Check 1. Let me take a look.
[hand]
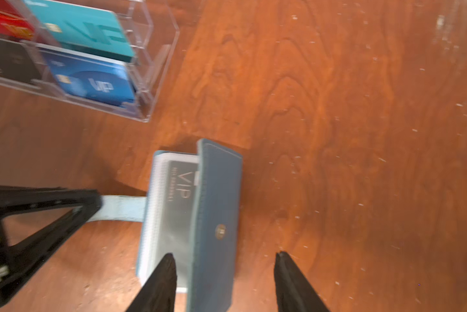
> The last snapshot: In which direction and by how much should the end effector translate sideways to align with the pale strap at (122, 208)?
91 millimetres left
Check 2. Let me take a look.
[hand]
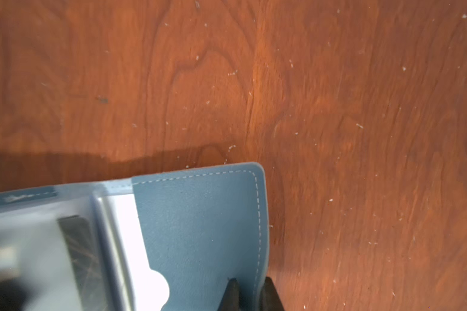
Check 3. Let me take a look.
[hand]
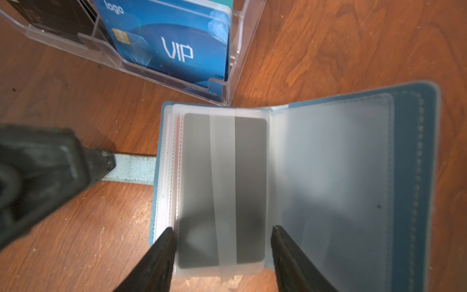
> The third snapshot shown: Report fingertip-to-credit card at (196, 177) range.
~35 millimetres
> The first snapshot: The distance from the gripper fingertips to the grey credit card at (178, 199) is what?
~90 millimetres
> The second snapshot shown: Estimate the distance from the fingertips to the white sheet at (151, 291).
~49 millimetres
